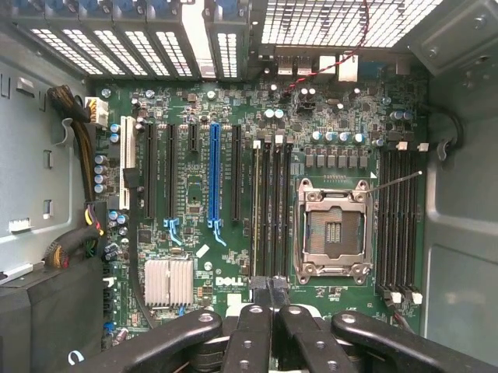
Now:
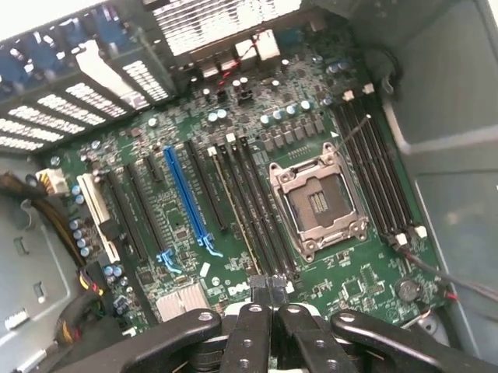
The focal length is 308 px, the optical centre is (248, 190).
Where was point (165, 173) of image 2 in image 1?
[203, 147]
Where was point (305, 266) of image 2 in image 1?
[296, 286]
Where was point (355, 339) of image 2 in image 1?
on the gripper
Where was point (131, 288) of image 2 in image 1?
[126, 240]
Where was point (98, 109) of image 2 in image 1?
[171, 61]
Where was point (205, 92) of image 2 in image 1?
[272, 87]
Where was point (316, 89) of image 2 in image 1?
[373, 127]
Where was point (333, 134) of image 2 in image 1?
[372, 175]
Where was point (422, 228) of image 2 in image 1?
[418, 295]
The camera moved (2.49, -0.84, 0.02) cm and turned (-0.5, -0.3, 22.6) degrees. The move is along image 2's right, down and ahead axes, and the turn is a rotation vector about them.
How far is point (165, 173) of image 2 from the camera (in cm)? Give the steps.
Same point in image 1: (203, 147)
Lens distortion: small
Corrected for the turn = (203, 147) rotated by (0.5, 0.3, -22.6) degrees = (191, 165)
Disparity in x = 191 - 165 = 26 px
Pixels from centre = 191 - 248 = -57 px
Depth = (focal length × move right - pixels from centre × move ahead) / disparity = (308 × 2.49 - (-57) × 0.02) / 26 = (766.92 - (-1.14)) / 26 = 768.06 / 26 = 29.5 cm
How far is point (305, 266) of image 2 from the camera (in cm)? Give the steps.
Same point in image 1: (296, 286)
Lens distortion: small
Corrected for the turn = (296, 286) rotated by (0.5, 0.3, -22.6) degrees = (330, 257)
Disparity in x = 330 - 305 = 25 px
Pixels from centre = 330 - 248 = 82 px
Depth = (focal length × move right - pixels from centre × move ahead) / disparity = (308 × 2.49 - 82 × 0.02) / 25 = (766.92 - 1.64) / 25 = 765.28 / 25 = 30.6 cm
